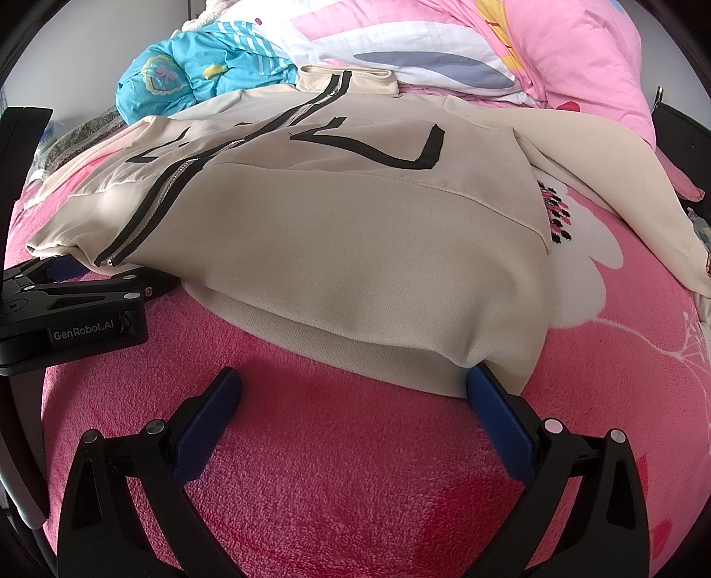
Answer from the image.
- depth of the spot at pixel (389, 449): 8.3 centimeters.
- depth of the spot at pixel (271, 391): 9.6 centimeters.
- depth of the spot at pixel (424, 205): 12.1 centimeters.
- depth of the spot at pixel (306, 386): 9.8 centimeters.
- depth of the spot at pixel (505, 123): 24.0 centimeters.
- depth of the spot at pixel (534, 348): 9.0 centimeters.
